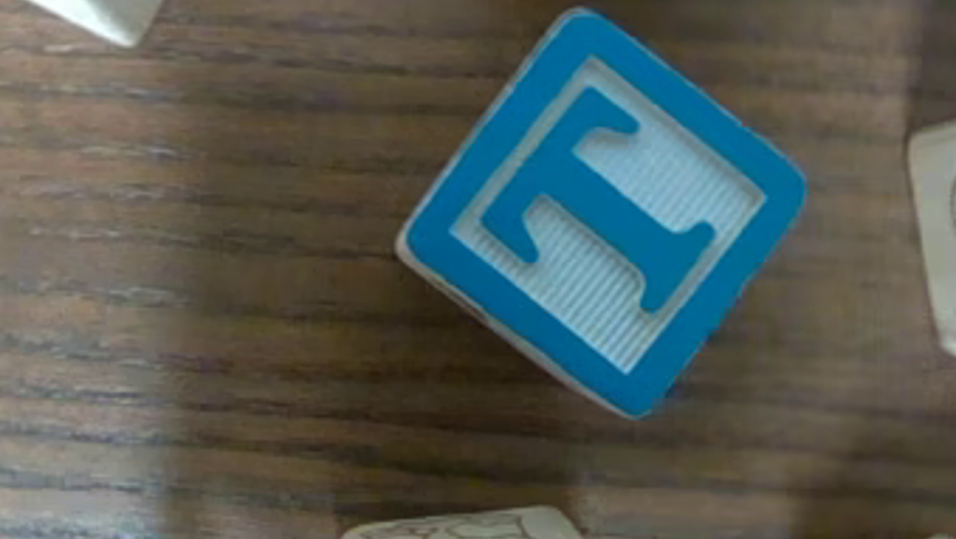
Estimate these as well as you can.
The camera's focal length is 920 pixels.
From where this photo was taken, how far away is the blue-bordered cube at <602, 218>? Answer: 3.5 inches
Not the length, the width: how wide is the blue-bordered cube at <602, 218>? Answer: 1.2 inches
